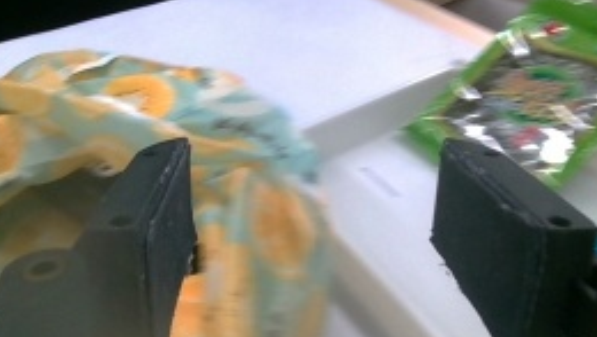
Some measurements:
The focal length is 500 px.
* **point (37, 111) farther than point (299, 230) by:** 5.0 cm
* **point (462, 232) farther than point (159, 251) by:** 2.1 cm
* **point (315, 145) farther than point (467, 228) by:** 24.9 cm
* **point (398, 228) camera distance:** 31.1 cm
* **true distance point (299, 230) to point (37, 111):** 16.3 cm
